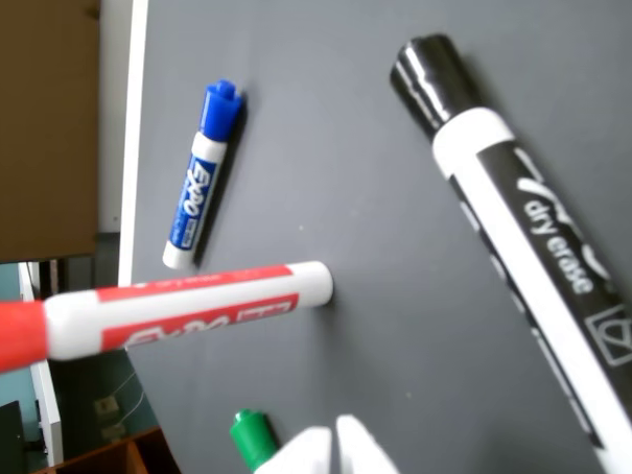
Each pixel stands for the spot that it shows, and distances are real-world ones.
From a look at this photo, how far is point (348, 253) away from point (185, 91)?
0.163 metres

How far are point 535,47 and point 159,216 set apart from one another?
261 mm

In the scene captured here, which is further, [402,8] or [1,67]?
[1,67]

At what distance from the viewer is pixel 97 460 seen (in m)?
1.100

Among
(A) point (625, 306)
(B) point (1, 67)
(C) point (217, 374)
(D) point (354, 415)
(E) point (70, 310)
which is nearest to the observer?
(A) point (625, 306)

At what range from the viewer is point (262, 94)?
0.160m

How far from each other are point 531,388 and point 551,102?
64mm

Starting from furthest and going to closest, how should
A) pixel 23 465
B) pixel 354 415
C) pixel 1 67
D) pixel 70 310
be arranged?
pixel 23 465
pixel 1 67
pixel 354 415
pixel 70 310

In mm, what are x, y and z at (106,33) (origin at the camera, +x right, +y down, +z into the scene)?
(-242, -234, 419)

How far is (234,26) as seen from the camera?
174 mm

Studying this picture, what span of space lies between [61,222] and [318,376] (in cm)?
47.4

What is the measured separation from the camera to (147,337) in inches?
3.86

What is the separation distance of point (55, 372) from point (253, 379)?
1.834 metres

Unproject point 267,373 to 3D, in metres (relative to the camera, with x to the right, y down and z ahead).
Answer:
(-0.023, 0.066, 0.173)

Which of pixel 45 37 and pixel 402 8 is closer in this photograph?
pixel 402 8

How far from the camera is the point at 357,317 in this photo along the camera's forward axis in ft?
0.409

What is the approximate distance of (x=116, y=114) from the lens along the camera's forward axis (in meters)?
0.460

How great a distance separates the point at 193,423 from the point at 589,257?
265 millimetres

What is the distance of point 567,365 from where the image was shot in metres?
0.067

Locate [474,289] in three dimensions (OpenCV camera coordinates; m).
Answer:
(0.041, 0.014, 0.093)

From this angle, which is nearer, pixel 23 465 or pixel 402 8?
pixel 402 8

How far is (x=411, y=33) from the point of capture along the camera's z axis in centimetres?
10.3

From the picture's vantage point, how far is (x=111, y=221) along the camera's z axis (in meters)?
0.511
